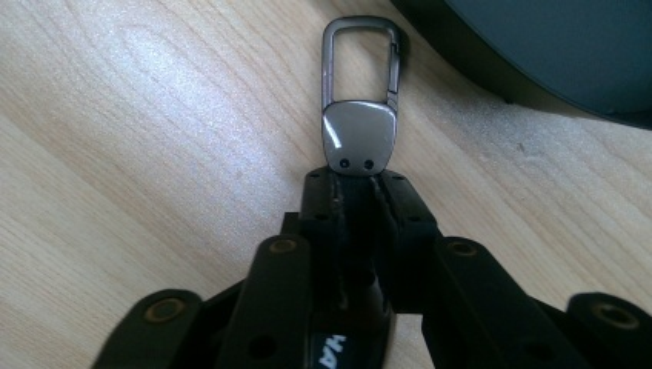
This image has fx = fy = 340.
The range from the camera to the spot at (329, 126) is 3.3 inches.
The range from the camera to the black oval tray at (540, 53) is 3.6 inches.
The range from the camera to the wooden table at (156, 154) is 4.1 inches.
